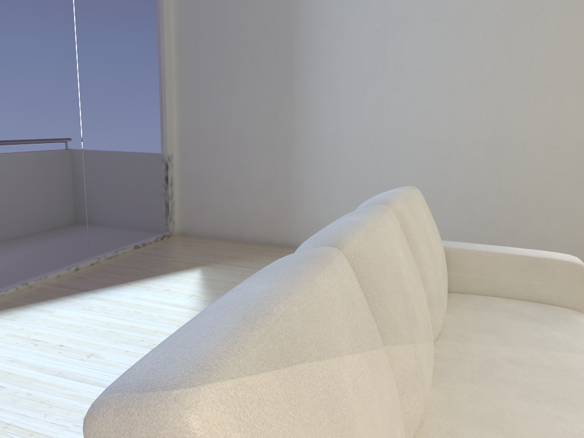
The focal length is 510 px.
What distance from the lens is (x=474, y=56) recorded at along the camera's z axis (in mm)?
3695

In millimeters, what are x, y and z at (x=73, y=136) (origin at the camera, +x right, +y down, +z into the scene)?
(-1544, -586, 3571)

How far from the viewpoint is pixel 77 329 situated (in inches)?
105

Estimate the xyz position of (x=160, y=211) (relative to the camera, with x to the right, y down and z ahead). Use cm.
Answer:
(-120, -7, 463)

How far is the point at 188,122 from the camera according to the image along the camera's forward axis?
4.62 m

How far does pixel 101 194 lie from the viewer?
12.7ft

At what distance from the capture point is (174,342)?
0.65m

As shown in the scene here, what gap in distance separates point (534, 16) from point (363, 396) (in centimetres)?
355

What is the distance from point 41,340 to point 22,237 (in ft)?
3.23

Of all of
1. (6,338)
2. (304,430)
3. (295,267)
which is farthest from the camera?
(6,338)

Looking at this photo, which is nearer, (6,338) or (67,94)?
(6,338)

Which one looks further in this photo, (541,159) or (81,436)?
(541,159)

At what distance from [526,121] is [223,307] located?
3519 mm

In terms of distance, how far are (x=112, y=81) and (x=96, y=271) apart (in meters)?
1.46

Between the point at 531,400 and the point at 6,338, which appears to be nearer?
the point at 531,400

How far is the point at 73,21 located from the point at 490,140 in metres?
3.09

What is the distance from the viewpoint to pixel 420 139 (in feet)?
12.9

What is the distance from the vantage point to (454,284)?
7.34ft

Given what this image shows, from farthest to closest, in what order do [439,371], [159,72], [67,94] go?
[159,72]
[67,94]
[439,371]

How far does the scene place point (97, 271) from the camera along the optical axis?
366 cm

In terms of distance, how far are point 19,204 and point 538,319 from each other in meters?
2.99

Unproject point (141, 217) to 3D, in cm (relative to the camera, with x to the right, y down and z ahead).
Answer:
(-130, -2, 437)

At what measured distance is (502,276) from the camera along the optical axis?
7.09ft
